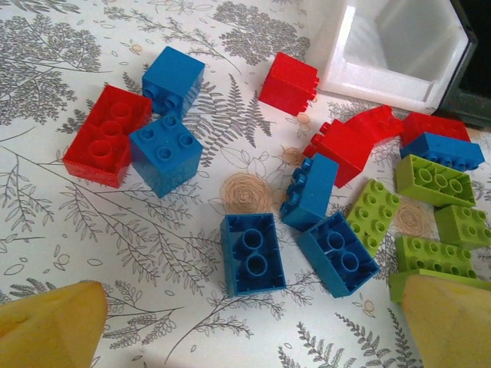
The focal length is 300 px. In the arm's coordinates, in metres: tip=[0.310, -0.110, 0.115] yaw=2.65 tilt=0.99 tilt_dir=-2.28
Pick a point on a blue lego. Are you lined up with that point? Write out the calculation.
Blue lego: at (309, 191)
Going straight down, the gripper lands at: (203, 320)
Gap right in the picture ≈ 0.061 m
Gap up in the picture ≈ 0.078 m
Picture right, in the arm's axes = (cos(yaw), sin(yaw)) = (cos(2.65), sin(2.65)) = (-0.882, 0.472)
Picture up, in the arm's axes = (-sin(yaw), cos(yaw)) = (-0.472, -0.882)
Move = gap right × picture right + gap up × picture up = 0.061 × (-0.882, 0.472) + 0.078 × (-0.472, -0.882) = (-0.091, -0.040) m
Target = tip + move = (0.310, -0.110) + (-0.091, -0.040) = (0.219, -0.150) m
Length of the move = √((-0.091)² + (-0.040)²) = 0.099 m
Lined up (within 0.02 m)? 0.099 ≥ 0.02, so no
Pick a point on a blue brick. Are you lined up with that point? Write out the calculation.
Blue brick: at (343, 264)
Going straight down, the gripper lands at: (203, 320)
Gap right in the picture ≈ 0.085 m
Gap up in the picture ≈ 0.033 m
Picture right, in the arm's axes = (cos(yaw), sin(yaw)) = (cos(2.65), sin(2.65)) = (-0.882, 0.472)
Picture up, in the arm's axes = (-sin(yaw), cos(yaw)) = (-0.472, -0.882)
Move = gap right × picture right + gap up × picture up = 0.085 × (-0.882, 0.472) + 0.033 × (-0.472, -0.882) = (-0.091, 0.011) m
Target = tip + move = (0.310, -0.110) + (-0.091, 0.011) = (0.219, -0.099) m
Length of the move = √((-0.091)² + 0.011²) = 0.092 m
Lined up (within 0.02 m)? 0.092 ≥ 0.02, so no
